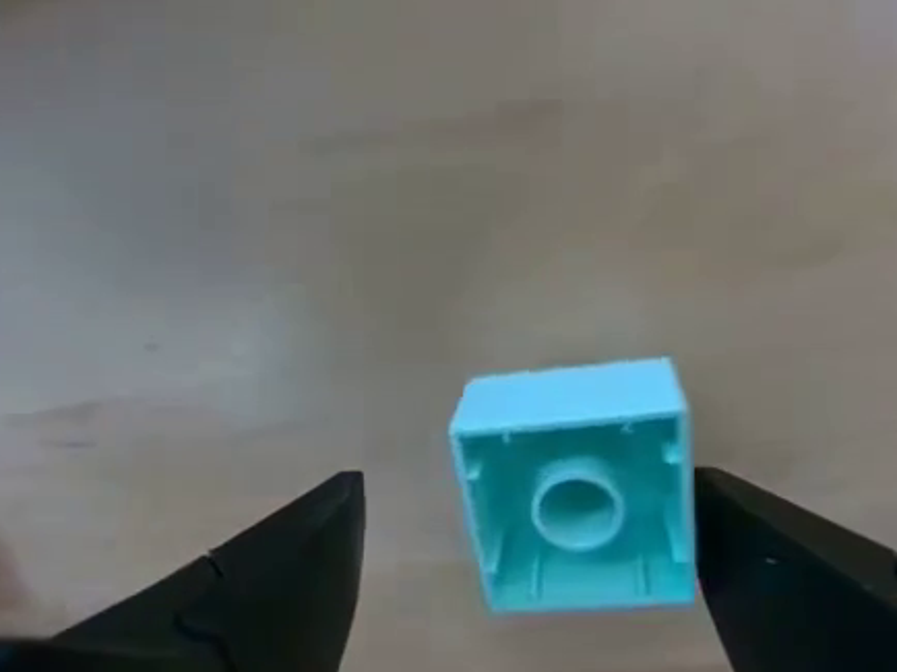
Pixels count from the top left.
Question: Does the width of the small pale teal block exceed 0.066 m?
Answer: No.

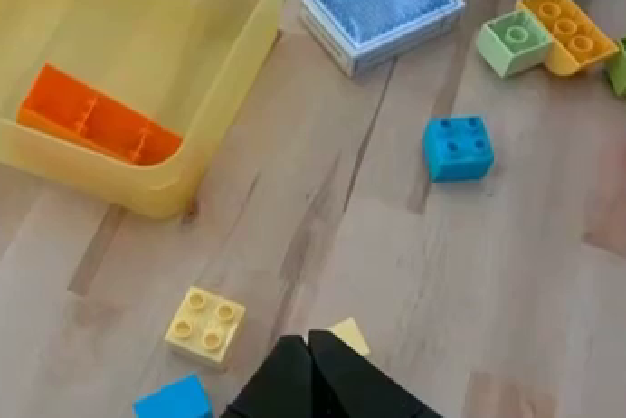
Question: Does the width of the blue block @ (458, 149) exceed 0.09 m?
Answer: No.

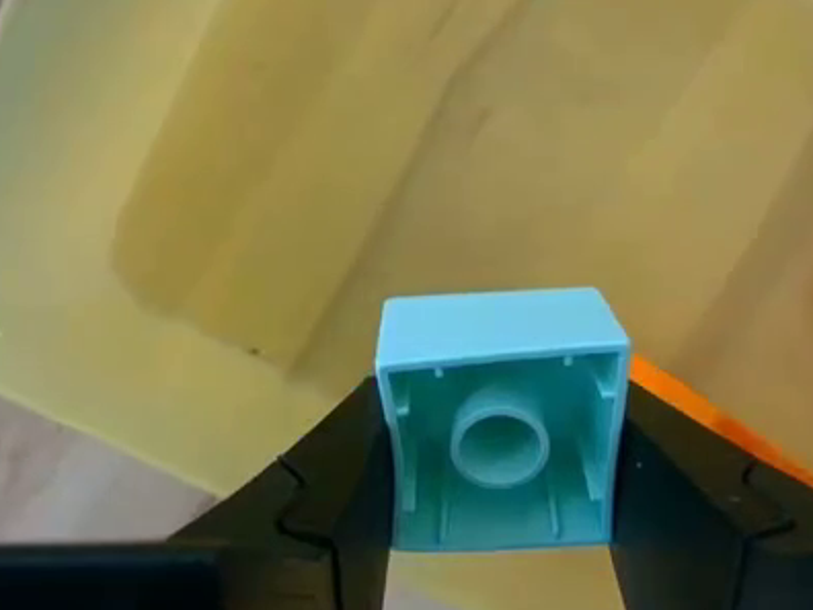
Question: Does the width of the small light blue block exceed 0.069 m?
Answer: No.

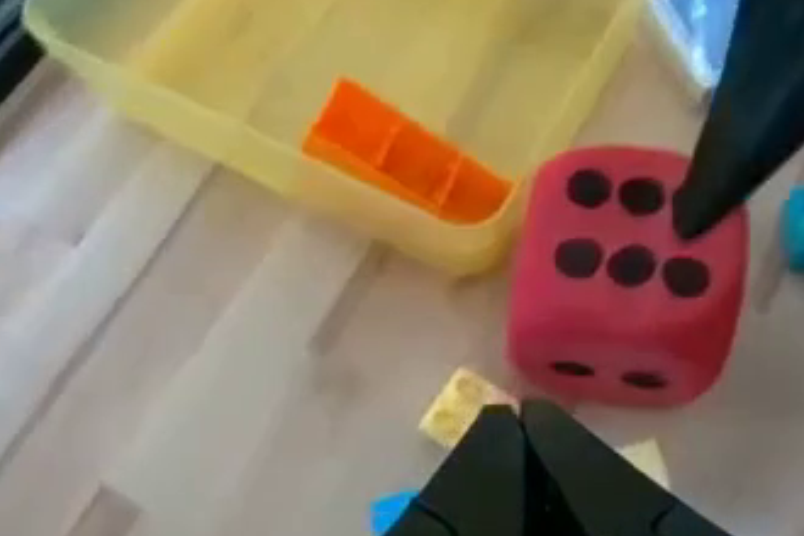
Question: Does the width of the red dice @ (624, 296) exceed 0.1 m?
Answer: No.

